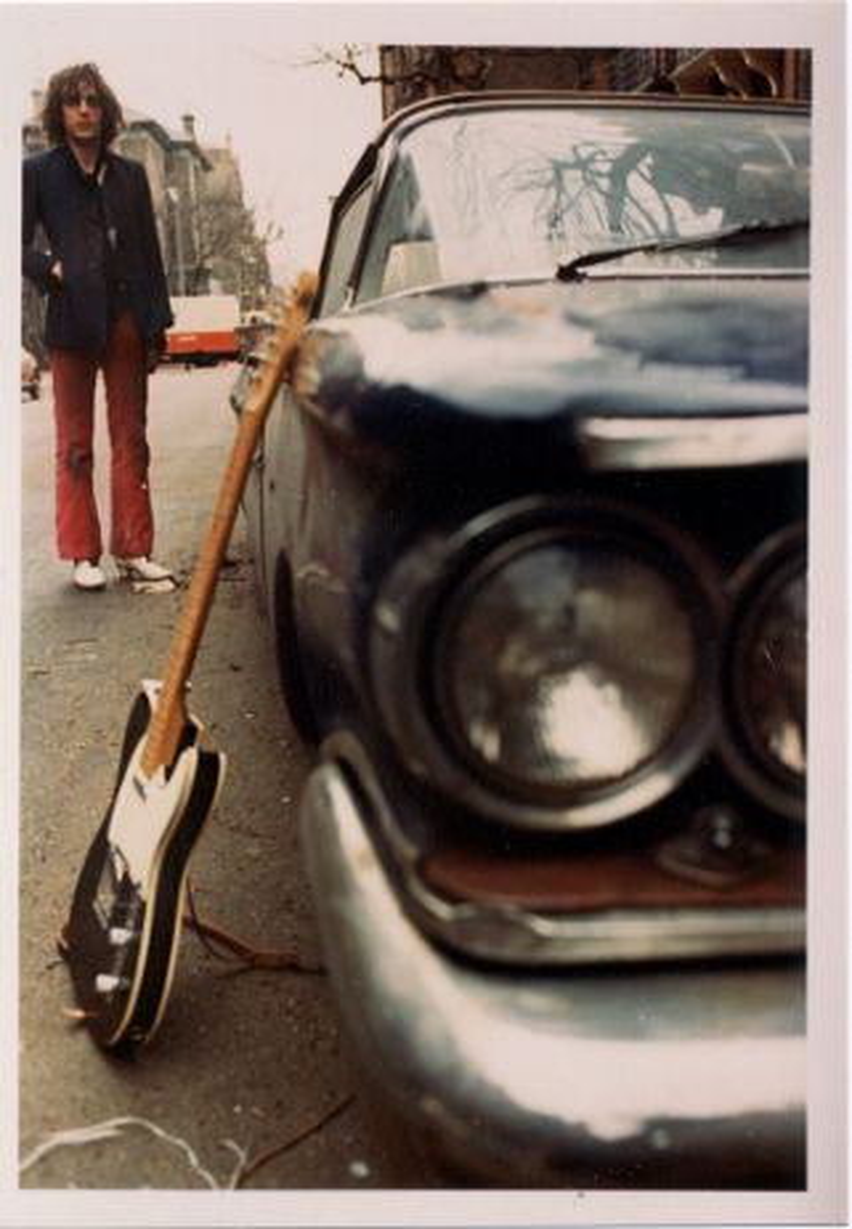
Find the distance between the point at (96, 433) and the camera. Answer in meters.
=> About 5.913m.
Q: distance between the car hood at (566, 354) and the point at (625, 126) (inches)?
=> I'd say 66.0in.
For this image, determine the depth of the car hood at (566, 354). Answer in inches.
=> The depth is 176.2in.
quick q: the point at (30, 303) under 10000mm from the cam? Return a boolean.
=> True
